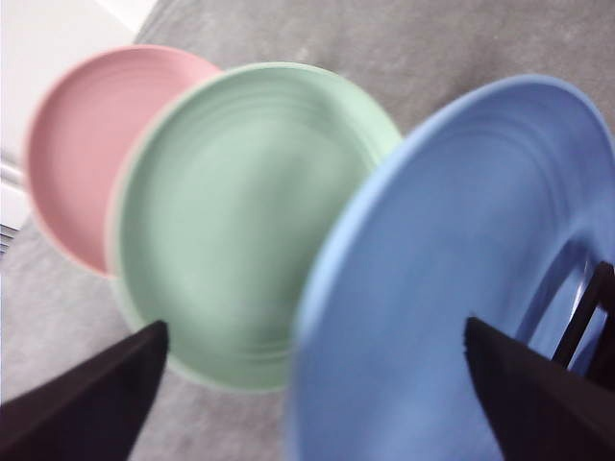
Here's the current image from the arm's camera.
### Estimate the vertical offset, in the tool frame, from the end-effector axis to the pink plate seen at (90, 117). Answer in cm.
You'd move 2.8cm up.

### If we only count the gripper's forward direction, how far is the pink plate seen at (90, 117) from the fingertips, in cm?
The pink plate seen at (90, 117) is 26.3cm ahead.

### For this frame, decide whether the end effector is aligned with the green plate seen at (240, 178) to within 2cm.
no

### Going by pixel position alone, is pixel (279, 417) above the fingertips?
No.

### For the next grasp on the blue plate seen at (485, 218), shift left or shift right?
Going by the photo, right.

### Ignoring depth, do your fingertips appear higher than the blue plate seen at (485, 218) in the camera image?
No.

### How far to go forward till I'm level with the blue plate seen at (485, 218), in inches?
2.6in along the approach axis.

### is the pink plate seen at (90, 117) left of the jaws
yes

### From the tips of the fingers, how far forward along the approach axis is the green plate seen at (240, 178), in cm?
15.0cm ahead.

